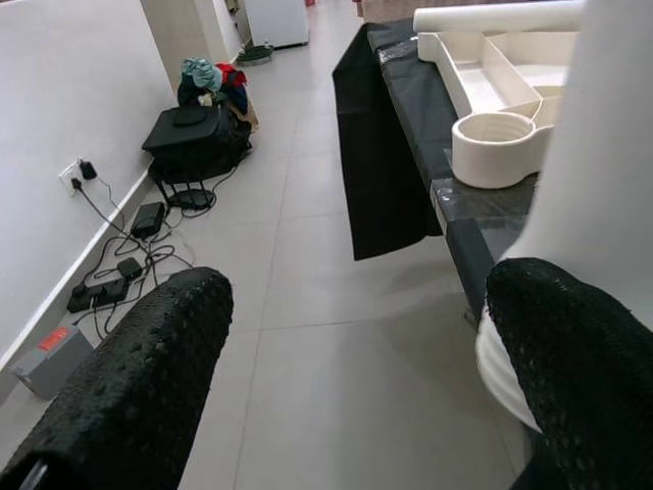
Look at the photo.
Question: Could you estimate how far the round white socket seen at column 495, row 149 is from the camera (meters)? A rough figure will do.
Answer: 0.34

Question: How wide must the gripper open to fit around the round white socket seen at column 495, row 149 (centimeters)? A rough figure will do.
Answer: 6

